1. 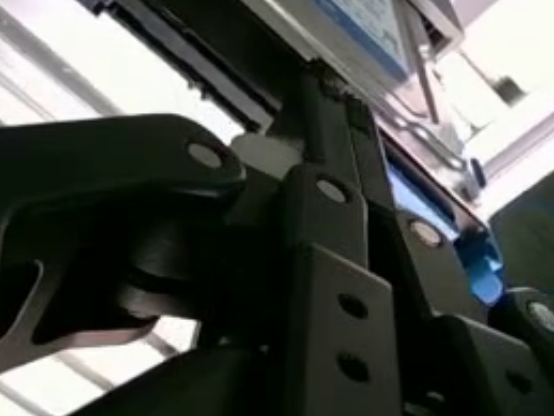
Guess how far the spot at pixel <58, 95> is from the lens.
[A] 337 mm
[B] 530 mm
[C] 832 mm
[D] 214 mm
A
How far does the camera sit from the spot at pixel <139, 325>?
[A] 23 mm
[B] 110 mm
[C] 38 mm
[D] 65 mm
B
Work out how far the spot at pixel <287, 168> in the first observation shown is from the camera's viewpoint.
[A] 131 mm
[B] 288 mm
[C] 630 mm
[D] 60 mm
A
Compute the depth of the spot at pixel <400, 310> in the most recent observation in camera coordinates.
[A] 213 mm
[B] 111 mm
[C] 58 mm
B
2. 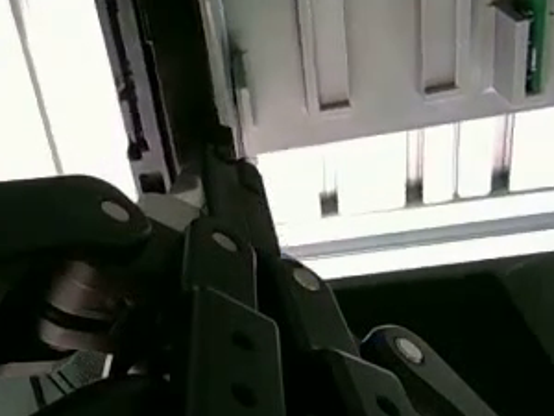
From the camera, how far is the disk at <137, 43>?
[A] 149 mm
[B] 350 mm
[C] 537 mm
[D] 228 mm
A
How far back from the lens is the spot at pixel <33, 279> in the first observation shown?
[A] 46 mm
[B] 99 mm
B
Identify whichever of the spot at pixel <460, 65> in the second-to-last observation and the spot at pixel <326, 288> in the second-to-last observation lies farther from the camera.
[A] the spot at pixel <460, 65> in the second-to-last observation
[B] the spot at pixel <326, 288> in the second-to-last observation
A
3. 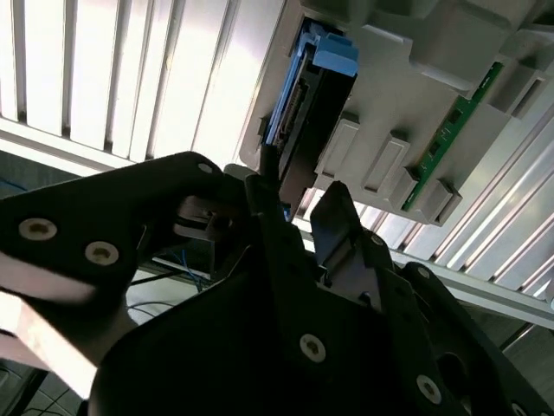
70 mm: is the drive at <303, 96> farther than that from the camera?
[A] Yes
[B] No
A
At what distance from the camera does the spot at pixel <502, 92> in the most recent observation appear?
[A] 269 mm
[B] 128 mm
A
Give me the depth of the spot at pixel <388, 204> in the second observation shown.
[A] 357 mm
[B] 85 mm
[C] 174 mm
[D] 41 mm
A
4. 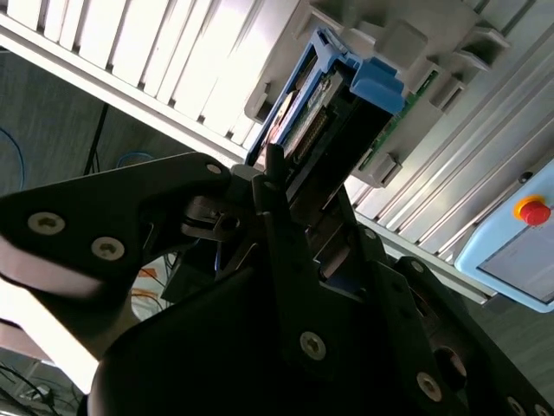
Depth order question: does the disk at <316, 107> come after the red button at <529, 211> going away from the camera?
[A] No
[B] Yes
A
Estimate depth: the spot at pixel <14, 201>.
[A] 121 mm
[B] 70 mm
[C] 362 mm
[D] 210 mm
B
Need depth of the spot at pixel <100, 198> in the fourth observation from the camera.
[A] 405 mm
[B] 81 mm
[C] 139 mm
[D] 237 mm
B
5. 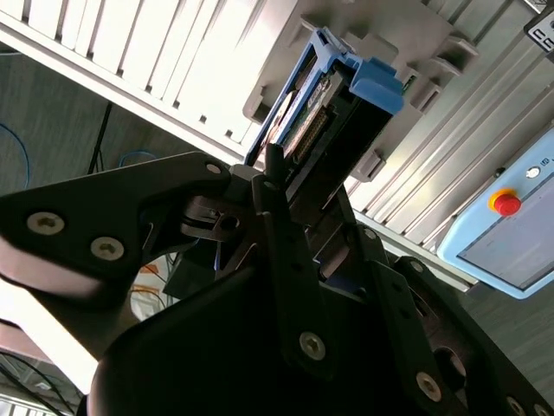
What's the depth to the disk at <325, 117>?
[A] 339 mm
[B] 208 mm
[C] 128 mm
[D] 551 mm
C
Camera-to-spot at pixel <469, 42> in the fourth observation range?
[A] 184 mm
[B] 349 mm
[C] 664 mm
B
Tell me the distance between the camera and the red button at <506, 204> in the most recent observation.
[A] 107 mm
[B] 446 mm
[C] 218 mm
B
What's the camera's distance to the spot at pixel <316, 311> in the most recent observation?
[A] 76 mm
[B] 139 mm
A
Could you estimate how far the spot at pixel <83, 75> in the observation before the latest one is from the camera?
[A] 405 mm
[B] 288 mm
A
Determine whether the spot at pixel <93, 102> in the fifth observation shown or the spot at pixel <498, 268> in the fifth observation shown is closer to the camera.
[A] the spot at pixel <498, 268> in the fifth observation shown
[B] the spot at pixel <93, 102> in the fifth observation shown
A
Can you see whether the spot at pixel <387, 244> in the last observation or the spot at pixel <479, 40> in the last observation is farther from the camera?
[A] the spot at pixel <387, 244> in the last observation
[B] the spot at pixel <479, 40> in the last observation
A
